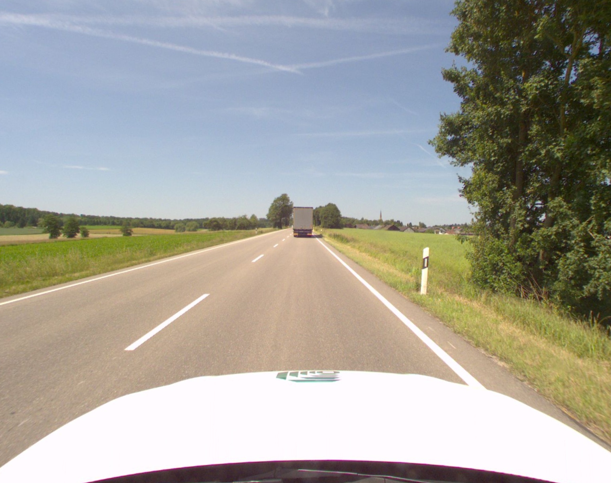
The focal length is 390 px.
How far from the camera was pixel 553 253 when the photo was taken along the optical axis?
28.0ft

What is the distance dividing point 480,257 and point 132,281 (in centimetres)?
1040

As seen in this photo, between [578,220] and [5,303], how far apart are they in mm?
11689

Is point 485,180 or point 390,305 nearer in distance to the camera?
point 390,305

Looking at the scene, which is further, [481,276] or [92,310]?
[481,276]

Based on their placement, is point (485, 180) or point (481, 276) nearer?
point (485, 180)

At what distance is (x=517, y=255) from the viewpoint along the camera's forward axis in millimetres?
9477

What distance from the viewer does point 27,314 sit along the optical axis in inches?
275

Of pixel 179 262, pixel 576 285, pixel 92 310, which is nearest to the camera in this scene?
pixel 92 310

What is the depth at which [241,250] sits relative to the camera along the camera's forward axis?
78.2 feet

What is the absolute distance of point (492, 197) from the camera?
405 inches

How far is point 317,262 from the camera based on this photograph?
54.3 feet

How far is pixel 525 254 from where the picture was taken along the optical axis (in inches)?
357

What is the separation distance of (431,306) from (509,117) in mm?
6085

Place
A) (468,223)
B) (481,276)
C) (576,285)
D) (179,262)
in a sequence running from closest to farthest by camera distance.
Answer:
(576,285), (481,276), (468,223), (179,262)

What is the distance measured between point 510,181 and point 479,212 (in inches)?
63.2

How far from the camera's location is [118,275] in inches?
488

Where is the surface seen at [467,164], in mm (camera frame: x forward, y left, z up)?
(12750, -5328, 2515)

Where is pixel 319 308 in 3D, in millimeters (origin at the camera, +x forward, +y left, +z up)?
(7206, -256, -1197)

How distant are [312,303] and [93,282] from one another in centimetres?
676

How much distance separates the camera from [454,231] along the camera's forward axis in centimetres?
1295

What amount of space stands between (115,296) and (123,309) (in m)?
1.44

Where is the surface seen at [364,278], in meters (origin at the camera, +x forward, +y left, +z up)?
(11.30, -1.69, -1.04)
